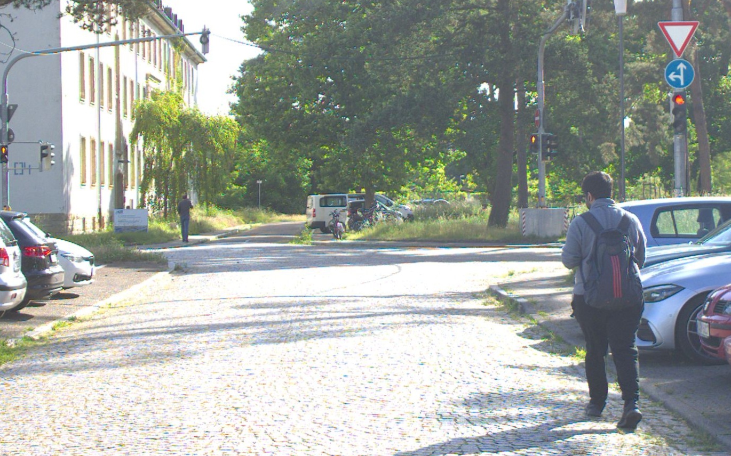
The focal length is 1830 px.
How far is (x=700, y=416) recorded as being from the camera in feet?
42.5

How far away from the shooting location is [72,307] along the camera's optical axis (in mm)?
26224

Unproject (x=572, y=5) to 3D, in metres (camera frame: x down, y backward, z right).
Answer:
(-7.13, -58.85, 6.65)

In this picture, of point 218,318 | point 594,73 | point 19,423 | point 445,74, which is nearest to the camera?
point 19,423

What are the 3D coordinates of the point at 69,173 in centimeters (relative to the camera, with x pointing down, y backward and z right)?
(-206, -6999, -1137)

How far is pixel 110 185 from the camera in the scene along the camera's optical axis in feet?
256

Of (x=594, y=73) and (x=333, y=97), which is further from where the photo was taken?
(x=333, y=97)

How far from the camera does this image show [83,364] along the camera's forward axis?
17.2 meters

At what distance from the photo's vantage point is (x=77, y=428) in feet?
39.4

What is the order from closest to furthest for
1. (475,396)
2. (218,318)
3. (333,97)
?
(475,396) < (218,318) < (333,97)

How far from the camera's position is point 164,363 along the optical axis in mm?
16822

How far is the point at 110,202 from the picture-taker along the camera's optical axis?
7795 centimetres

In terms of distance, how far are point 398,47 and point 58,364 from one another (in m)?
48.9

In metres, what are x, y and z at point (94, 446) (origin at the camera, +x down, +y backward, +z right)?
(1.33, -11.22, -1.66)

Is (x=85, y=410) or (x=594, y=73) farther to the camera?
(x=594, y=73)

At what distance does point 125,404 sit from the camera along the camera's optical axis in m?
13.4

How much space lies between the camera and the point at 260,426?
11.9 meters

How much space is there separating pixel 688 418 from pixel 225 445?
3.72m

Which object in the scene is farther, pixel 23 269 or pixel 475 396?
pixel 23 269

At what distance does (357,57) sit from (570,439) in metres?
64.5

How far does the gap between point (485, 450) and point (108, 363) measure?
674cm

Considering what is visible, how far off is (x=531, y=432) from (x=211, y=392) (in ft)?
9.87

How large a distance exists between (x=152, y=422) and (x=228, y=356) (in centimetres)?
506
